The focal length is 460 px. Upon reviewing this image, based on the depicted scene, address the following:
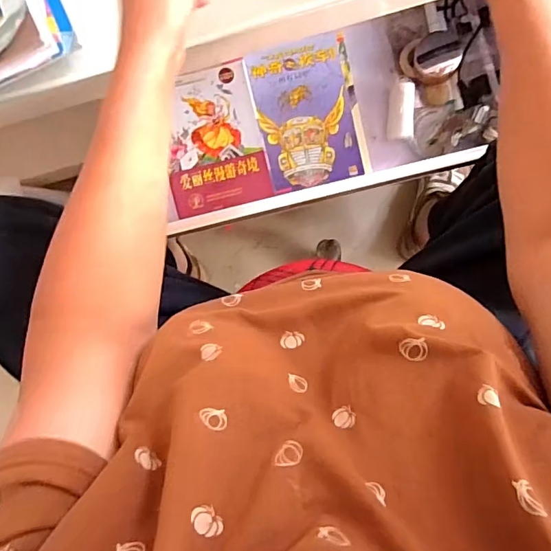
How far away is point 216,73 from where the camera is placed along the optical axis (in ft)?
2.213

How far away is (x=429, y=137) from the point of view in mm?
690

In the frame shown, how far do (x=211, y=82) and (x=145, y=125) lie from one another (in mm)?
365

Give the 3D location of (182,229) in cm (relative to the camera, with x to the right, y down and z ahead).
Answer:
(-11.8, -5.9, 58.3)

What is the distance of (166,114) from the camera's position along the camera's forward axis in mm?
365

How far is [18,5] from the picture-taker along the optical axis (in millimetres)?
435

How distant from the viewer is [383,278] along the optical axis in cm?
33.8

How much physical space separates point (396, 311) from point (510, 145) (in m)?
0.182

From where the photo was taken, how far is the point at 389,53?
0.702 meters

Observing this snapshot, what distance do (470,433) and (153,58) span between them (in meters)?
0.325

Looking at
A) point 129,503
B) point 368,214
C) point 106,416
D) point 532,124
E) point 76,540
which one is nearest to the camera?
point 76,540

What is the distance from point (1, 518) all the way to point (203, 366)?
0.125 metres

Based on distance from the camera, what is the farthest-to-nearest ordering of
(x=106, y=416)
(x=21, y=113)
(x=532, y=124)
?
(x=21, y=113) > (x=532, y=124) > (x=106, y=416)

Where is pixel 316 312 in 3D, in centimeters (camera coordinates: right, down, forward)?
(2.9, 2.6, 32.7)

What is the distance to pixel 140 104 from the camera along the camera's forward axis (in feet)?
1.131

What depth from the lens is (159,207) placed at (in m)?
0.378

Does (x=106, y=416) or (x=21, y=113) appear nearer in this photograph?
(x=106, y=416)

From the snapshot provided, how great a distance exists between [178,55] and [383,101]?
0.436m

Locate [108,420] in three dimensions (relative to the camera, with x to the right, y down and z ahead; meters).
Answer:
(-0.101, 0.087, 0.276)

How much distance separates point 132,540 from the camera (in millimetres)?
211

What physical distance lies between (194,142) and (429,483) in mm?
586

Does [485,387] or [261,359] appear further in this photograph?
[261,359]
